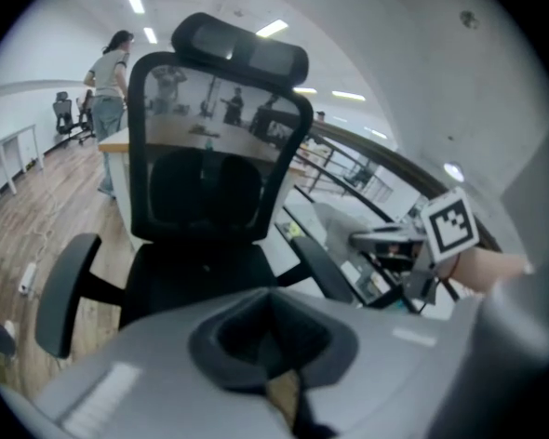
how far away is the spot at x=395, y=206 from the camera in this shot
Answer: 3.915 metres
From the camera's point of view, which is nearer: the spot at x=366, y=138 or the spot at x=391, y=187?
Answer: the spot at x=366, y=138
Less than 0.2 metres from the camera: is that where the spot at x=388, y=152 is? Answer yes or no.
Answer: no
